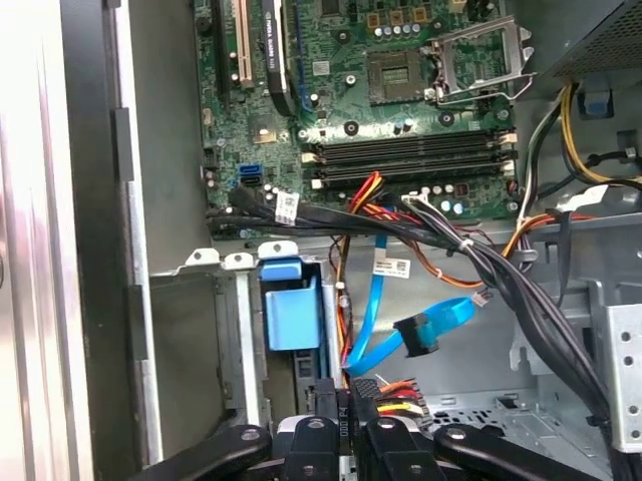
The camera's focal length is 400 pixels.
Find the distance between the point at (395, 118) and the camera. Answer: It's 0.315 metres away.
Find the distance between the point at (341, 15) and the camera. Answer: It's 0.319 metres away.
Find the distance between the point at (465, 339) and the camera. Answer: It's 0.324 metres away.
Find the distance between the point at (423, 134) and the camera. Answer: It's 0.307 metres away.
Find the distance between the point at (478, 315) and the camera. Answer: It's 0.323 metres away.
Find the distance between the point at (586, 307) and the camera. Answer: It's 0.307 metres away.
what depth is the point at (232, 15) at Answer: I'd estimate 0.320 metres.
